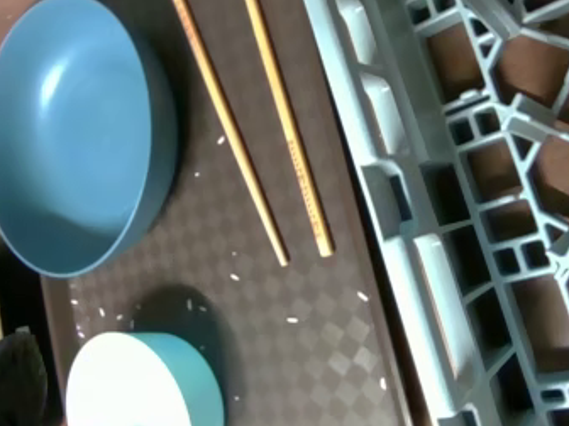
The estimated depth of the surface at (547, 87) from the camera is two hundred fifty-four millimetres.
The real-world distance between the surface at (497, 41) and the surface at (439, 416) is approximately one hundred seventy millimetres.
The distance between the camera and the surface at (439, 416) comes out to one hundred ninety-seven millimetres.
